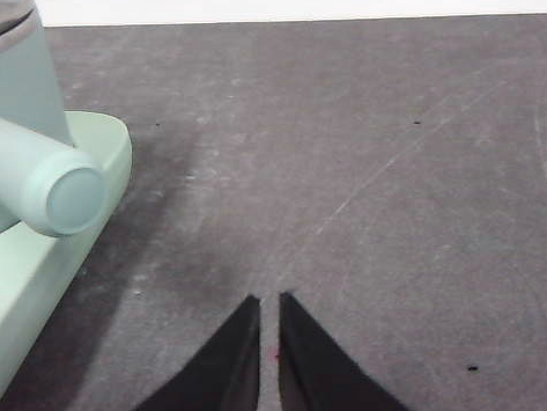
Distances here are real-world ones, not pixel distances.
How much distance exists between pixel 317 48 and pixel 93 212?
0.46 m

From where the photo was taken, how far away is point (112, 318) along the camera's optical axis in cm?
28.0

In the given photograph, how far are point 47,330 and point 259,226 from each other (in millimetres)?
136

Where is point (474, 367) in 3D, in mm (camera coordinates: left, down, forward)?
(-93, 75, 247)

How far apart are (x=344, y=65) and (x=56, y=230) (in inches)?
17.03

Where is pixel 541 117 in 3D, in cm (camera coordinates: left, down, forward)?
(-22.3, -7.3, 43.6)

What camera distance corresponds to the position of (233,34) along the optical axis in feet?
2.14

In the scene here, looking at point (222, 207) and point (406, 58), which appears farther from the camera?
point (406, 58)

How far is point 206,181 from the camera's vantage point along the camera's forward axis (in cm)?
38.3

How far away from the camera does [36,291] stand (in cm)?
23.2

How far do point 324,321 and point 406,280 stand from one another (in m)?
0.06

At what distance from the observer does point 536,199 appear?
0.35 m

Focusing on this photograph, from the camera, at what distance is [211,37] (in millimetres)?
643

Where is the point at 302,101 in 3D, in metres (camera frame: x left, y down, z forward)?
(-0.027, -0.097, 0.484)

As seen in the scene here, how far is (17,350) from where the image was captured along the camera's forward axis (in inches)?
8.77

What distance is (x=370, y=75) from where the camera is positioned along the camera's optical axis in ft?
1.72

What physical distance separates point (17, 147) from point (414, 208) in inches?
9.64

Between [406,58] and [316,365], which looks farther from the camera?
[406,58]

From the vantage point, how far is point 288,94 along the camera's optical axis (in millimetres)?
498

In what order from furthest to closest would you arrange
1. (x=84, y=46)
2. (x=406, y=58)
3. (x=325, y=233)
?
1. (x=84, y=46)
2. (x=406, y=58)
3. (x=325, y=233)

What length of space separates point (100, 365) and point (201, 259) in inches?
3.30

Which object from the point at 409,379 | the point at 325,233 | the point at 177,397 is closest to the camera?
the point at 177,397

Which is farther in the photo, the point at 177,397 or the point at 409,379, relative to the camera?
the point at 409,379
